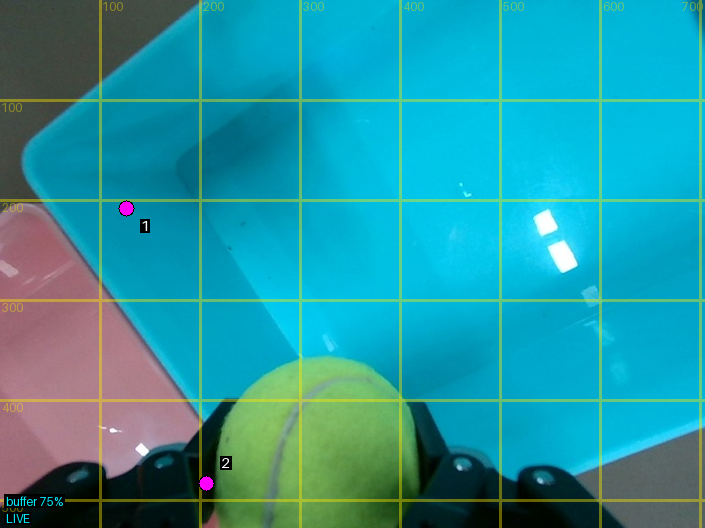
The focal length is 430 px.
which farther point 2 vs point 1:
point 1
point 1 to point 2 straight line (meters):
0.15
